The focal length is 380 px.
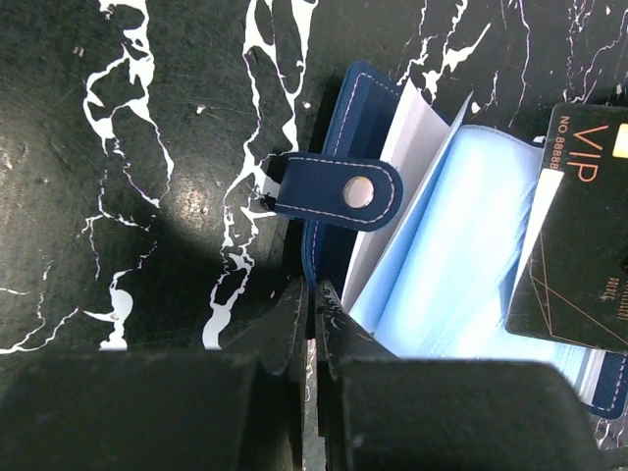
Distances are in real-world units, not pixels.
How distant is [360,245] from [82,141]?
9.6 centimetres

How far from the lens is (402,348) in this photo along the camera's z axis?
0.149 m

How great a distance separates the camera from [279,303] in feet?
0.372

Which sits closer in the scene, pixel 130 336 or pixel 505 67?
pixel 130 336

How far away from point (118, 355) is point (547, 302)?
0.147m

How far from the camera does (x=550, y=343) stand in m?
0.149

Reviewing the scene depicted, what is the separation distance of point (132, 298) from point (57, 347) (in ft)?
0.082

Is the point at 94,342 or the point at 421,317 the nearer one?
the point at 94,342

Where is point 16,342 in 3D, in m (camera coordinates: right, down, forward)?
(-0.087, 0.030, 0.110)

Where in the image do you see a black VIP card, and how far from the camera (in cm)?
(579, 245), 13.4 cm

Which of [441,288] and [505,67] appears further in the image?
[505,67]

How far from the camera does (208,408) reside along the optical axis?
0.031 meters

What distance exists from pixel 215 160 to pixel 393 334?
0.093 meters

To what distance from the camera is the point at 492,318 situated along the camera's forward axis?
0.480ft

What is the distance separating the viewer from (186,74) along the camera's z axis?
120 millimetres

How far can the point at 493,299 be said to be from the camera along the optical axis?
146mm

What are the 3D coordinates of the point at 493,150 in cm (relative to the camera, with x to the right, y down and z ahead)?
(6.7, -3.3, 14.3)

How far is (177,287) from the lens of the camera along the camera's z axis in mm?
130
